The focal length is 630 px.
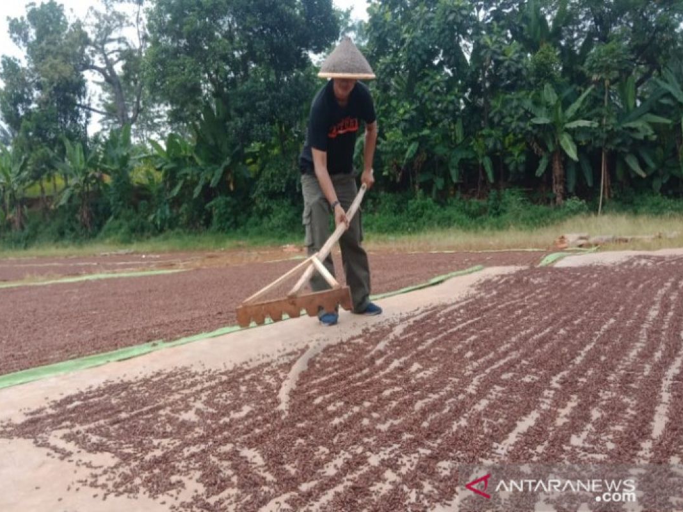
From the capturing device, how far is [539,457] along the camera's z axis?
5.83ft

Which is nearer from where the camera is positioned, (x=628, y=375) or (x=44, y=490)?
(x=44, y=490)

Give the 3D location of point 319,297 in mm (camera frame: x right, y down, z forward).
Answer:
(-108, 204, 3115)

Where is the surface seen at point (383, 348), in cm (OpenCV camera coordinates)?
(20, 44, 301)

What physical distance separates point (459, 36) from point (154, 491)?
12376 millimetres

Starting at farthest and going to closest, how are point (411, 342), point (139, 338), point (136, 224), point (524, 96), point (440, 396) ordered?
1. point (136, 224)
2. point (524, 96)
3. point (139, 338)
4. point (411, 342)
5. point (440, 396)

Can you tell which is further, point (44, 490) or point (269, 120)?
point (269, 120)

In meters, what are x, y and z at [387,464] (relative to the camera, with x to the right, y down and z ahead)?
(0.13, 0.59, 1.79)

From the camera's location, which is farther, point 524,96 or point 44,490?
point 524,96

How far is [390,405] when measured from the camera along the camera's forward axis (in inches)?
88.5

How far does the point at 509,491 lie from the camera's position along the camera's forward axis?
162cm

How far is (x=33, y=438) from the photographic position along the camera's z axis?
214 cm

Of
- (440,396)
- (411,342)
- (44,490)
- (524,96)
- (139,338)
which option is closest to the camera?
(44,490)

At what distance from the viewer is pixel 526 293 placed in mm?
4318

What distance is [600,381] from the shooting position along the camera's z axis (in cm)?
239

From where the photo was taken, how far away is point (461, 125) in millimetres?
13121

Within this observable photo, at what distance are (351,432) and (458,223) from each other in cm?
1142

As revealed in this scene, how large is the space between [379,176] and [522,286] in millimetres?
10267

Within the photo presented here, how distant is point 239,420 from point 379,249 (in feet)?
28.5

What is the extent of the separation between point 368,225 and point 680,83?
678cm

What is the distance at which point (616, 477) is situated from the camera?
1.64 metres

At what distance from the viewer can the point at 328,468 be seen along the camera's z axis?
1792mm

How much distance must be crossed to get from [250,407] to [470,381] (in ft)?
2.79
